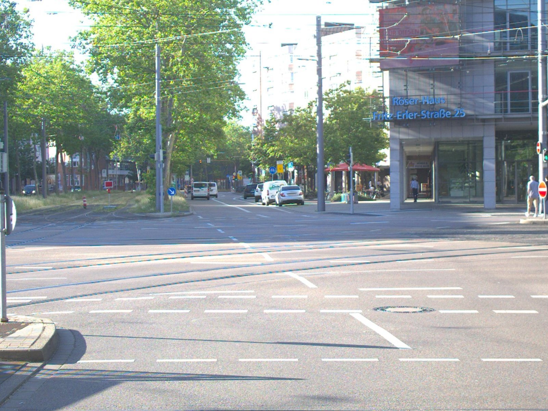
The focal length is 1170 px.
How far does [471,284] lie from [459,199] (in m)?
51.6

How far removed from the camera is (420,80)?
64.3 metres

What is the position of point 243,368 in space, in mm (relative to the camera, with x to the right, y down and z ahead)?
(-262, 1375, 9978)

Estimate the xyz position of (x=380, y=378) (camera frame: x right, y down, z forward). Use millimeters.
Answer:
(844, 1368, 9365)

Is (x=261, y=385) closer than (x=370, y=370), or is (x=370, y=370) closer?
(x=261, y=385)

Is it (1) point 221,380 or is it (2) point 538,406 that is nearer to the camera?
(2) point 538,406

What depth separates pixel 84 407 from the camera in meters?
8.22

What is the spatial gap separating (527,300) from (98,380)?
8049mm

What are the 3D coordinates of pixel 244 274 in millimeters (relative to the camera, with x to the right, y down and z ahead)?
(-523, 1190, 20494)

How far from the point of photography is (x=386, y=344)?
37.7 ft

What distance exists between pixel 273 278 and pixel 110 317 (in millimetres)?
6310

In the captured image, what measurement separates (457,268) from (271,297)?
5599mm

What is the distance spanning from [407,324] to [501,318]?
1306mm

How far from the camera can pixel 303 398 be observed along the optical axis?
8473 millimetres

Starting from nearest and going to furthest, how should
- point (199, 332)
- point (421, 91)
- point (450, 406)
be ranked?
1. point (450, 406)
2. point (199, 332)
3. point (421, 91)

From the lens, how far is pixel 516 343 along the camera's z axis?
11515mm

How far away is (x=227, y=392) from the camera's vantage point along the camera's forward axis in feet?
28.8

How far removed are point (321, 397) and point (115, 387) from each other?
1.59m

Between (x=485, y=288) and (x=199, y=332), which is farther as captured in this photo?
(x=485, y=288)

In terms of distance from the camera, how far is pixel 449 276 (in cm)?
1911

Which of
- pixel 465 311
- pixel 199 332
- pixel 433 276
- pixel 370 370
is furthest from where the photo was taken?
pixel 433 276

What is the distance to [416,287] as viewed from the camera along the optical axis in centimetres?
1751

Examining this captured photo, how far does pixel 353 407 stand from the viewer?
8.20m
